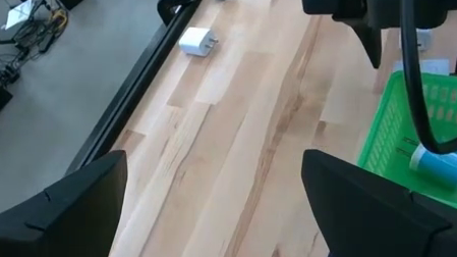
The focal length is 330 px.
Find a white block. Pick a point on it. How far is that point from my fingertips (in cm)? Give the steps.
Where the fingertips would meet: at (216, 161), depth ~ 11.0 cm
White block: at (197, 41), depth ~ 50.6 cm
Ahead = object depth - fingertip depth = 50.6 - 11.0 = 39.6 cm
Right of the fingertips ~ 0.8 cm
Down from the fingertips ~ -11.5 cm
Distance = sqrt(ahead**2 + right**2 + down**2) = sqrt(39.6**2 + 0.8**2 + (-11.5)**2) = 41.2 cm
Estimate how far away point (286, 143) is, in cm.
37.0
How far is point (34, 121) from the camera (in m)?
2.314
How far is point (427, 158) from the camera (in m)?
0.268
